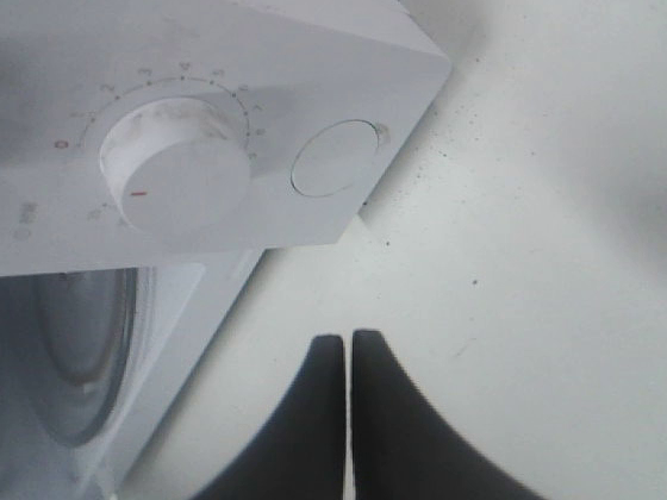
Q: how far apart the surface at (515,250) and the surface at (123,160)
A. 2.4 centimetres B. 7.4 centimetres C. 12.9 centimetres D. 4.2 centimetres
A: C. 12.9 centimetres
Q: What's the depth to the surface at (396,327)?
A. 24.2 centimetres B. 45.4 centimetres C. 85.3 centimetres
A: A. 24.2 centimetres
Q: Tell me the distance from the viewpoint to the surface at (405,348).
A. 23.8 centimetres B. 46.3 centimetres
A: A. 23.8 centimetres
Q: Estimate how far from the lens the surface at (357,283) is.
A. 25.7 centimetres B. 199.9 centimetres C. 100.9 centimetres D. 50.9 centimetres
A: A. 25.7 centimetres
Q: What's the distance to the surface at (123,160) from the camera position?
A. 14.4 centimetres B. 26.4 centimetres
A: A. 14.4 centimetres
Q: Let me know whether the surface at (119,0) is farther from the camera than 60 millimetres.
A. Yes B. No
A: A. Yes
